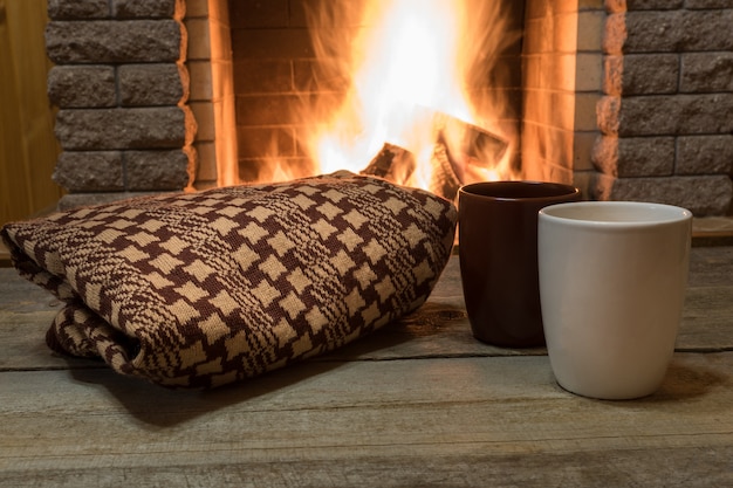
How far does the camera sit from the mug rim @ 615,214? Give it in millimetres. 746 millimetres
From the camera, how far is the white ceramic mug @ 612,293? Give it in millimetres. 689 millimetres
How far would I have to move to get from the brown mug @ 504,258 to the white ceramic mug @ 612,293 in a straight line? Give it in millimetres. 100 millimetres
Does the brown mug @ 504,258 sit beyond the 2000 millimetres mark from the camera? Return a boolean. False
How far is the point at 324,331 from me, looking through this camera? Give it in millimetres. 770 millimetres
